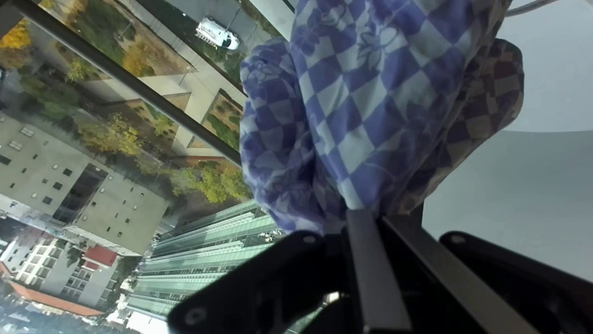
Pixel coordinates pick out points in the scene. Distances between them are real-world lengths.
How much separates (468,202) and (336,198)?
1.362 m

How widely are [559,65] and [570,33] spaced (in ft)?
0.255

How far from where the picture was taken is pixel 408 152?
0.140m

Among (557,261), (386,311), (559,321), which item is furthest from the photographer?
(557,261)

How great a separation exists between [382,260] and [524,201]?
4.325ft

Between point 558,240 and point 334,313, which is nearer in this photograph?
point 334,313

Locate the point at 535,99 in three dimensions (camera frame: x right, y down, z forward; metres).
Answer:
(0.544, -0.158, 0.779)

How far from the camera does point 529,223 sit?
1129 millimetres

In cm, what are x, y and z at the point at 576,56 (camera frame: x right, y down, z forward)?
(54.7, -22.2, 67.0)

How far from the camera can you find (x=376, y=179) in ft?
0.455

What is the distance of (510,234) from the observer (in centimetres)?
115.7

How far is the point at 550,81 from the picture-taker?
73.1 cm

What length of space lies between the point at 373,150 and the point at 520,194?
1300 mm

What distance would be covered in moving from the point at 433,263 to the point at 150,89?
3.147 feet

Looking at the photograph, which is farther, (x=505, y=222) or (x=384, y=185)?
(x=505, y=222)

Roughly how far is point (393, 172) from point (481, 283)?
0.191 ft

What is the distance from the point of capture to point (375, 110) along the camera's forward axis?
0.141m

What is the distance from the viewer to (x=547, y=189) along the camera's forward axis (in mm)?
1134

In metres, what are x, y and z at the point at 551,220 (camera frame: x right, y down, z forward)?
(0.809, 0.163, 1.085)

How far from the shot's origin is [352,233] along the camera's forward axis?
122mm

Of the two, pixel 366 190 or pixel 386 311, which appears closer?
pixel 386 311

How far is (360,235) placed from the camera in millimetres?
120

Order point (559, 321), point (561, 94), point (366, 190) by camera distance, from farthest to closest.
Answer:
point (561, 94) > point (366, 190) > point (559, 321)
